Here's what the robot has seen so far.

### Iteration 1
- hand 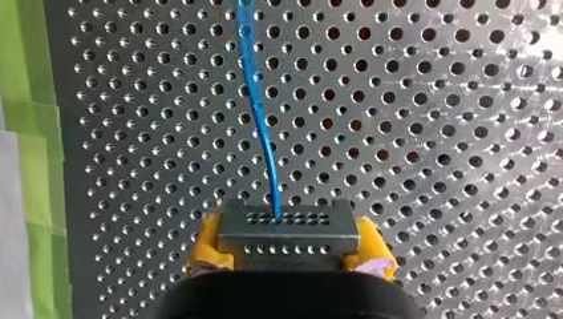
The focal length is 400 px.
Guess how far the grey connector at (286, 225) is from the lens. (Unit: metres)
0.114

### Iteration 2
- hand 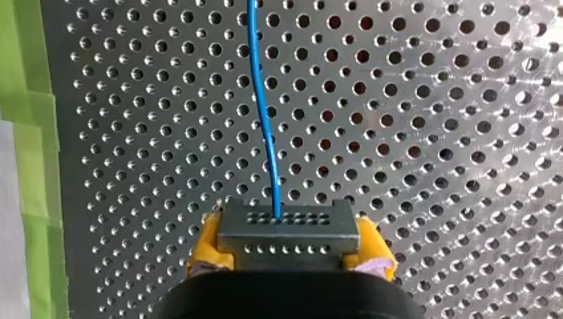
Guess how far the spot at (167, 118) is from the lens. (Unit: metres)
0.299
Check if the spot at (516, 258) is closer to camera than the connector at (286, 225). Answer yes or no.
No
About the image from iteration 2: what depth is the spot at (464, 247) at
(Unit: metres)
0.284
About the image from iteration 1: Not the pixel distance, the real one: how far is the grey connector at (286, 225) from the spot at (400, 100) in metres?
0.183
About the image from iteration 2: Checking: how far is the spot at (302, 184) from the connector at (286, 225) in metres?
0.183
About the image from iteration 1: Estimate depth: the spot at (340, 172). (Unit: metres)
0.289
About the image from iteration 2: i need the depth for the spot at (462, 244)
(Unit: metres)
0.284
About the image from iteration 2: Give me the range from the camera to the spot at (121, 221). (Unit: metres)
0.335
